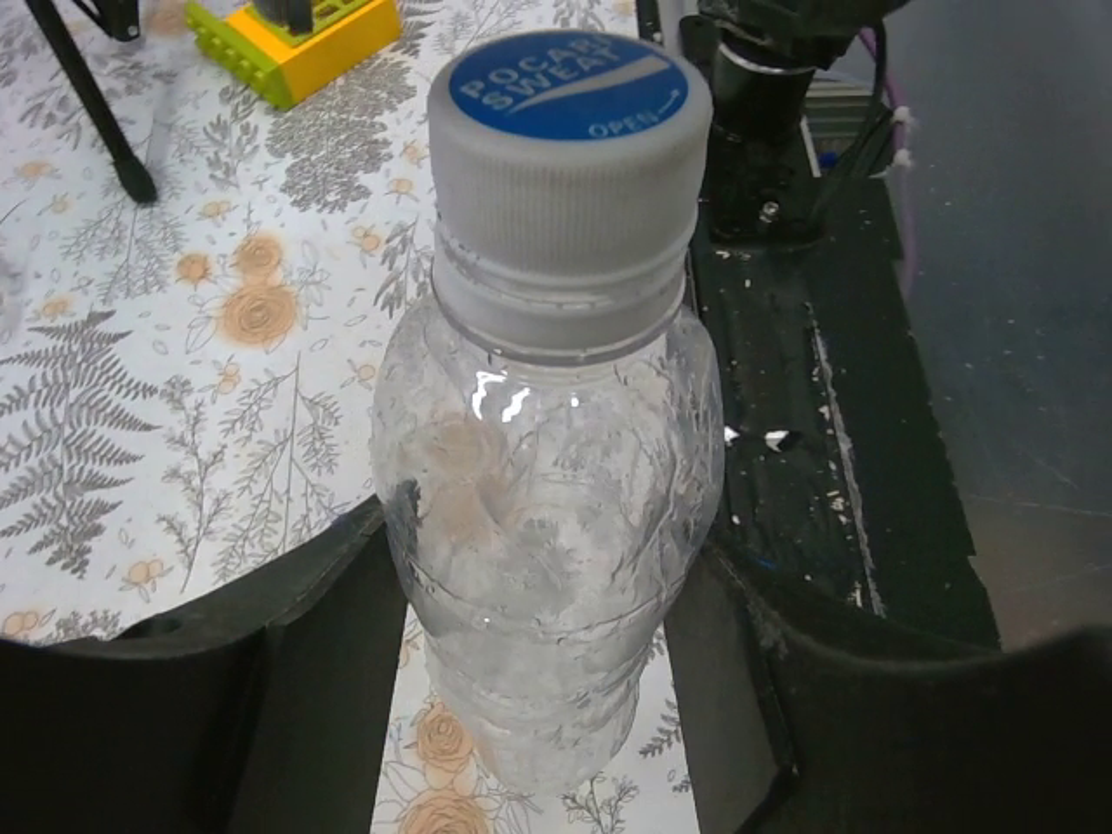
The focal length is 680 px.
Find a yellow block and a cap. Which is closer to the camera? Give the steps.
Yellow block: at (353, 39), depth ≈ 46.1 cm
Cap: at (569, 134), depth ≈ 6.4 cm
Compare the depths: 6.4 < 46.1
Closer to the camera: cap
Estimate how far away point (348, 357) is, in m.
0.380
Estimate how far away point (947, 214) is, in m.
0.423
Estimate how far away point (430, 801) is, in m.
0.290
